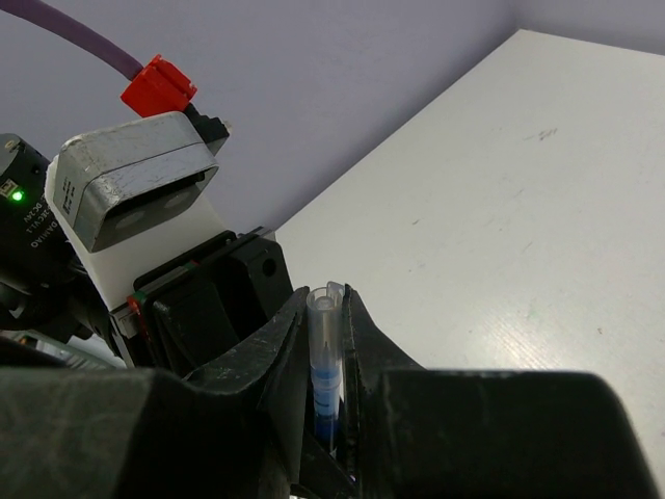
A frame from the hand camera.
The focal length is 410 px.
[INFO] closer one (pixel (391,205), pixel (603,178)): pixel (603,178)
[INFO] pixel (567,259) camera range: 44.8 centimetres
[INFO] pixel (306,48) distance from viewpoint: 65.2 centimetres
